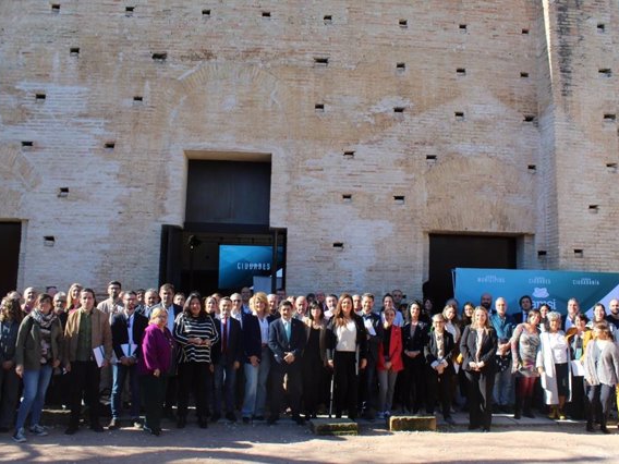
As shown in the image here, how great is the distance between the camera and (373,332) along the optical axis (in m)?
7.94

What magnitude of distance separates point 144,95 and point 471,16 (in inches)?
299

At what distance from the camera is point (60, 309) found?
7.69 meters

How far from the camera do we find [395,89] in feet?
41.3

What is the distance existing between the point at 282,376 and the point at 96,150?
6.85 metres

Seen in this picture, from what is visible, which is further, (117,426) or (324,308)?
(324,308)

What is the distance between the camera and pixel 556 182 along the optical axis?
39.4 ft

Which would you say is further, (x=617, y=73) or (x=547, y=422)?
(x=617, y=73)

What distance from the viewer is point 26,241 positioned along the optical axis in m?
11.6

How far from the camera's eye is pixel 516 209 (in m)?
12.4

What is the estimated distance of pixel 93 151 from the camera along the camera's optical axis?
39.1ft

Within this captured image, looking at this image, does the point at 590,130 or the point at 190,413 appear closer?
the point at 190,413

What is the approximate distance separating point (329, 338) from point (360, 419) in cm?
124

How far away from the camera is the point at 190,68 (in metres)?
12.3

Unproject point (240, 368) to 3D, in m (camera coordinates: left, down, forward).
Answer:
(0.96, 1.90, 7.90)

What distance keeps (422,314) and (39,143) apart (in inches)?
334

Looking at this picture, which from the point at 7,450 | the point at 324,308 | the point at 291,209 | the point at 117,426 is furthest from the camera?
the point at 291,209

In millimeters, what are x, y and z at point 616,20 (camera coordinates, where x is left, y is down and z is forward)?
(-7081, -4892, 12917)

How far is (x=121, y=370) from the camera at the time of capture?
754 cm

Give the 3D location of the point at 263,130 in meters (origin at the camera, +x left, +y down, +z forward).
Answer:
(0.99, -2.19, 12.20)

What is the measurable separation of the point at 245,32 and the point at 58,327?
8054 millimetres

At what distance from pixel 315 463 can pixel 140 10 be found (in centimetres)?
1054

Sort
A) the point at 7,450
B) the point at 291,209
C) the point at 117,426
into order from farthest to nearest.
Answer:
1. the point at 291,209
2. the point at 117,426
3. the point at 7,450
